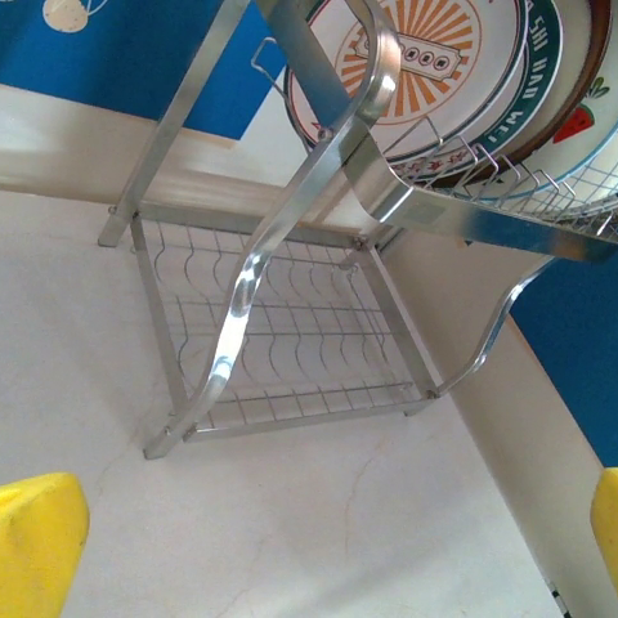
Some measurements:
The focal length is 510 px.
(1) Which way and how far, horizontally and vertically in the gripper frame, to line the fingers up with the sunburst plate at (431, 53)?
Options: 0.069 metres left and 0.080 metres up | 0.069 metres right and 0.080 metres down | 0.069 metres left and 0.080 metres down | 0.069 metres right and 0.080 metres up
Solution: 0.069 metres right and 0.080 metres up
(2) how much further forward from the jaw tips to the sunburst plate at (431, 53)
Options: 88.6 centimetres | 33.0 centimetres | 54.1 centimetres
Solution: 33.0 centimetres
